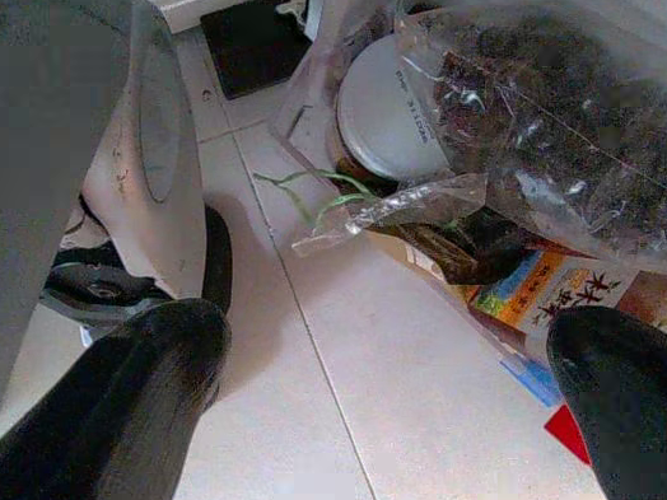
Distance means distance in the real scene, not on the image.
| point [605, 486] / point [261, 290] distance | 0.47 meters |
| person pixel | no person in this image |
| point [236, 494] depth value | 0.53 meters |
